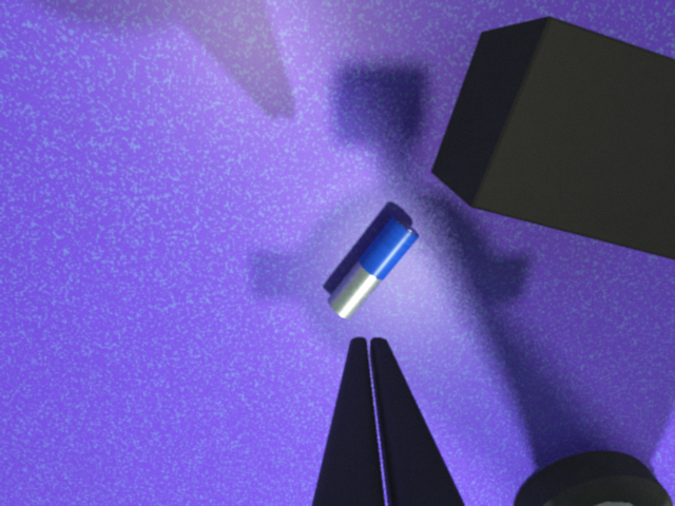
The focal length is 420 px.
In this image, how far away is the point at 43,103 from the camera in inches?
6.32

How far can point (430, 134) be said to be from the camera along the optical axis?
17.2cm

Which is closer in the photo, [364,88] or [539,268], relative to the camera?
[364,88]

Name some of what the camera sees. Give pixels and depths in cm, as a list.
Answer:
- box (566, 134): 12.3 cm
- battery (372, 267): 18.0 cm

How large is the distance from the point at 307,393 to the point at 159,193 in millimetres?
126

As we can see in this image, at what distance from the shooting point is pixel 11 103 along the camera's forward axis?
0.160 metres

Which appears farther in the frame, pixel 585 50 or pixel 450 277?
pixel 450 277

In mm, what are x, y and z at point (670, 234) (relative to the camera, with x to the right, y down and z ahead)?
(110, -6, 138)

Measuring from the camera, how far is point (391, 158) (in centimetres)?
17.5

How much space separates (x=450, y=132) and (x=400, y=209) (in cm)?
3.9

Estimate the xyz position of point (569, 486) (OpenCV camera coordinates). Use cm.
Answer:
(13.3, 13.4, 24.0)

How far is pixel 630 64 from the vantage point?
0.116 metres

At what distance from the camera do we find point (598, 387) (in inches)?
9.12

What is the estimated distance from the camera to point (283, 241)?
0.188 meters

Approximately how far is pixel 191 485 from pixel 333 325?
0.457 ft

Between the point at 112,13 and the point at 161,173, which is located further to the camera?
the point at 161,173

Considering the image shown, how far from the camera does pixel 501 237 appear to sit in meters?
0.192

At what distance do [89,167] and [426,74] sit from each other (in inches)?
5.56
